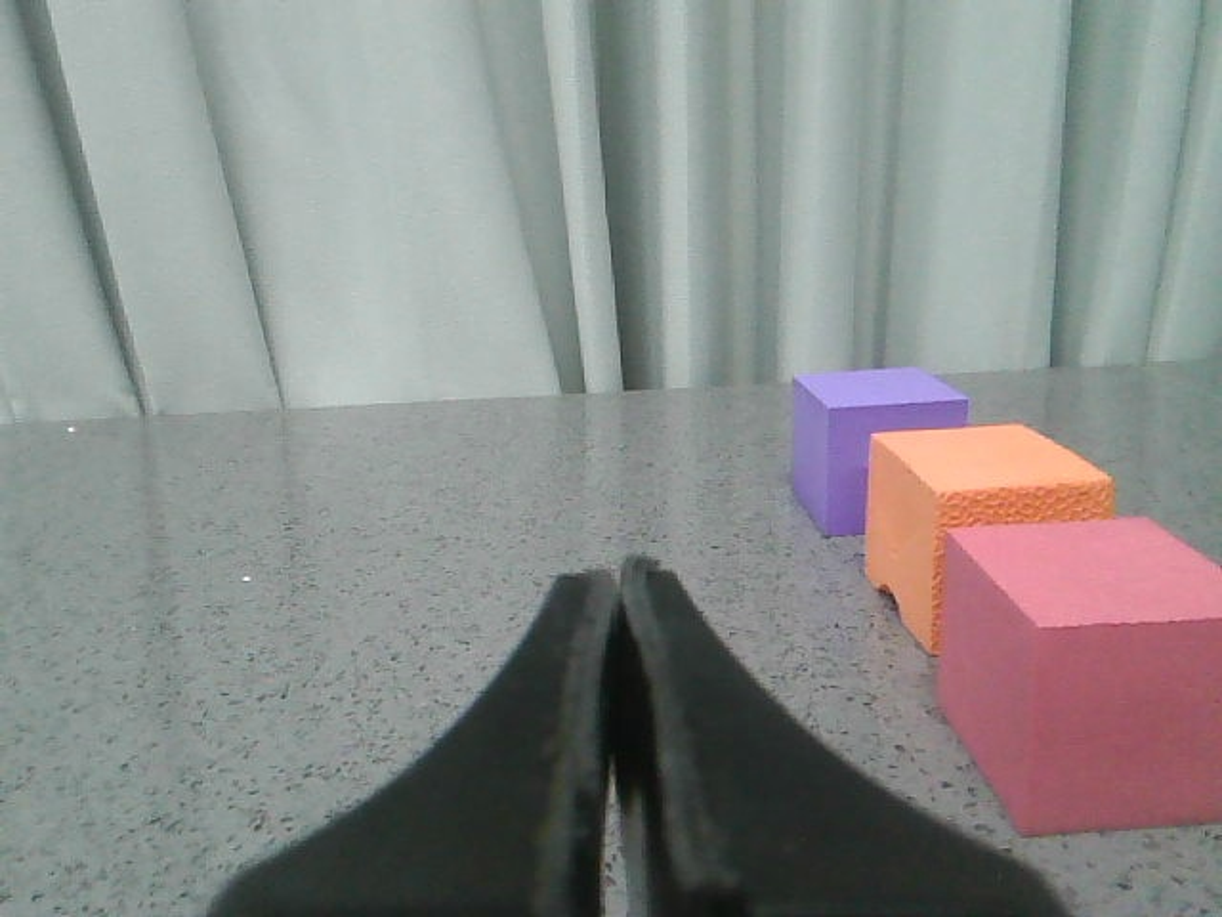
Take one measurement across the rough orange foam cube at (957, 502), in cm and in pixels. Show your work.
Real span ≈ 8.2 cm
Endpoints: (867, 573), (1043, 436)
Span in pixels = √((1043 - 867)² + (573 - 436)²) = 223 px
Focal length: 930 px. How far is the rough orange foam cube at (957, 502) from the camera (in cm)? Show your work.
Distance = focal length × real span / span in pixels = 930 × 8.2 / 223 = 34.2 cm
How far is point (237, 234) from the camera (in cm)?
63.4
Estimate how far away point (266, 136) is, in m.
0.62
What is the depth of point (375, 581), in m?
0.39
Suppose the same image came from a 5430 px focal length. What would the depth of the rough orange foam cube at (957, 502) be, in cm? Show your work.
Distance = focal length × real span / span in pixels = 5430 × 8.2 / 223 = 199.7 cm
